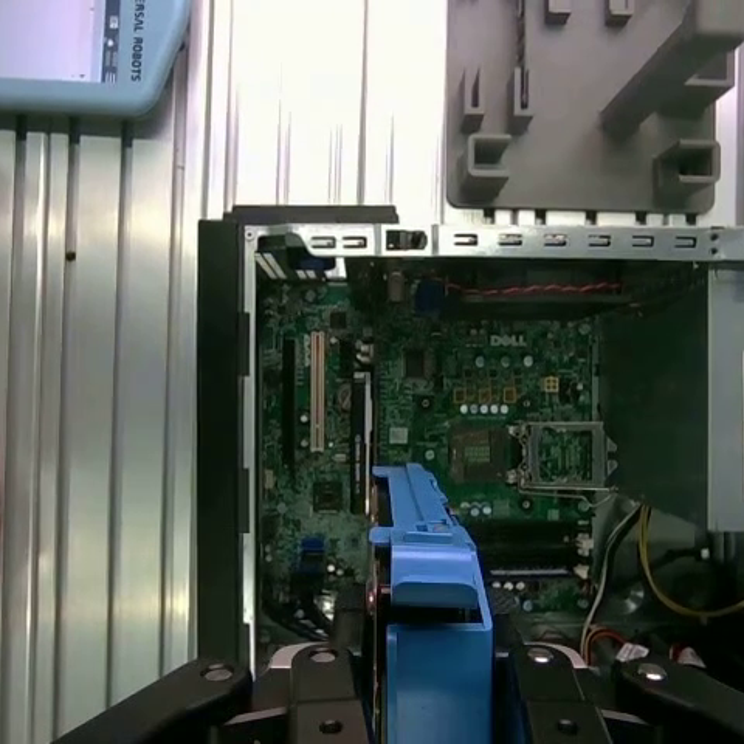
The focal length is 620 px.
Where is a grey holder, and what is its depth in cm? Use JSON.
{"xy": [595, 120], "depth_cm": 47.0}
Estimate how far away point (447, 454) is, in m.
0.453
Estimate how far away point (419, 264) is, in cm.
33.3
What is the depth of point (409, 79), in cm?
47.4
